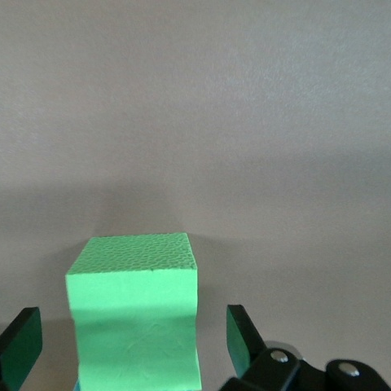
The separation between the fingertips and the green block at column 135, row 305 measures 3.2 cm.
